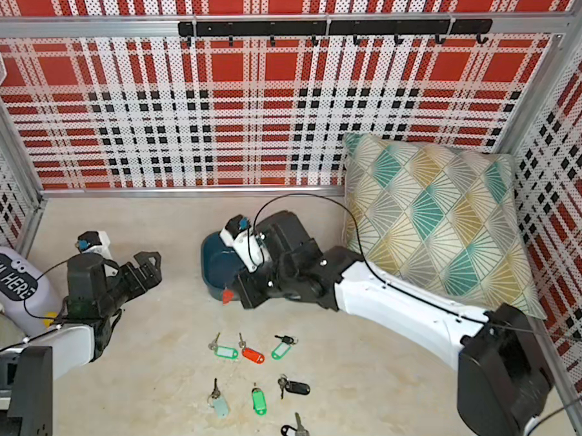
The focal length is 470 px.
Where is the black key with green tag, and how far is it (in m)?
(281, 349), 0.954 m
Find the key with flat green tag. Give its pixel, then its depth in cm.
(230, 353), 94.8 cm
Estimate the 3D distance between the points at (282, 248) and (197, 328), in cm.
37.3
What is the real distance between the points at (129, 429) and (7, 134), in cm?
72.2
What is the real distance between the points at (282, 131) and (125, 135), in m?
0.387
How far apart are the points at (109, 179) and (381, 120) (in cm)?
71.2
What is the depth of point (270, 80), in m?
1.051
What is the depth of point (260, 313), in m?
1.019
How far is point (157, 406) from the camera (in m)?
0.887
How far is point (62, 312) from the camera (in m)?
0.746
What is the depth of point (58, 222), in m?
1.191
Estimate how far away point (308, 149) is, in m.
1.211
